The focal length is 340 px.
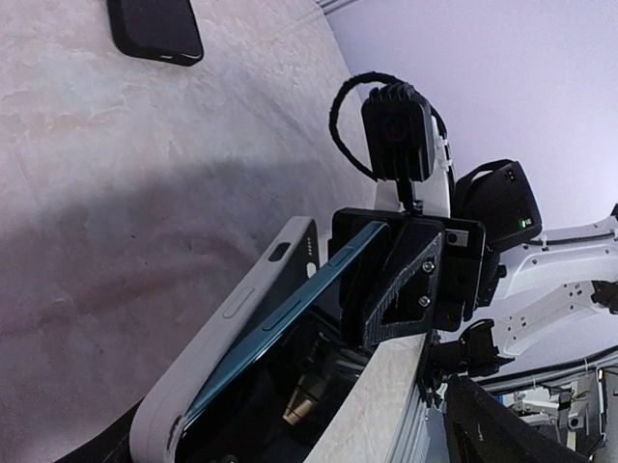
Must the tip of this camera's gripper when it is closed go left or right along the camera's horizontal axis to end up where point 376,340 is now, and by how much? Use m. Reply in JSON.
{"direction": "right", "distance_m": 0.029}

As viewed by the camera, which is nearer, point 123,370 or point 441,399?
point 123,370

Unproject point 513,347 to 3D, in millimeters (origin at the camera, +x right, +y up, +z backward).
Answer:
(318, -181, -447)

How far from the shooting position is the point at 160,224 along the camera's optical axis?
0.169 meters

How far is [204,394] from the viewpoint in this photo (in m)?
0.069

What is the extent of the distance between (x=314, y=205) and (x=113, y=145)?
21.3cm

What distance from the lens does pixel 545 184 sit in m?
0.594

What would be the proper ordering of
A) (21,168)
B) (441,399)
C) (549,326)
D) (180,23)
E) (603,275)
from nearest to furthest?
(21,168), (180,23), (603,275), (549,326), (441,399)

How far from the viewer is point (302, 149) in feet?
1.131

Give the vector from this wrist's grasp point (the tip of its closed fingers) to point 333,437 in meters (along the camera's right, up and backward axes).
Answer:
(0.019, -0.121, -0.155)

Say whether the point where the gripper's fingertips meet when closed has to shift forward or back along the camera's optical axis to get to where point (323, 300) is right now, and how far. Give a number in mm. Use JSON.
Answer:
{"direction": "forward", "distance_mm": 22}

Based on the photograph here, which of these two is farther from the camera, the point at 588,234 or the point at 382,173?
the point at 588,234

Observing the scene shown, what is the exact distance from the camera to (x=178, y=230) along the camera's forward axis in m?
0.179

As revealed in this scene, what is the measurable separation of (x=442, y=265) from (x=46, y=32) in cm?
25.9

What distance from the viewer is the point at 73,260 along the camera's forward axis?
0.120 m

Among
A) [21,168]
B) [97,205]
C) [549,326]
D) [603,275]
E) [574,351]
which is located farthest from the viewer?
[574,351]

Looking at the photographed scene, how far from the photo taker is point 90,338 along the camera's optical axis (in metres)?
0.117

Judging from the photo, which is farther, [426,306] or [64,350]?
[426,306]

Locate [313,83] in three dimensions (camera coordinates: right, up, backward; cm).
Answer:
(0.5, 20.3, -43.6)

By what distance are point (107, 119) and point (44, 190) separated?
5.6 centimetres

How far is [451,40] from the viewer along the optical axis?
61.1 centimetres

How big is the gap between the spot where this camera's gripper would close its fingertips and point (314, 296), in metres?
0.034

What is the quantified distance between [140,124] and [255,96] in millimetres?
145

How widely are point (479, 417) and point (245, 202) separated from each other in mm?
203

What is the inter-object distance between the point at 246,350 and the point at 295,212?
0.221m

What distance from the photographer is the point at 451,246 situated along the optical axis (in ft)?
0.634

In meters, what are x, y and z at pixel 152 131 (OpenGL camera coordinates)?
(-0.091, 0.058, -0.177)
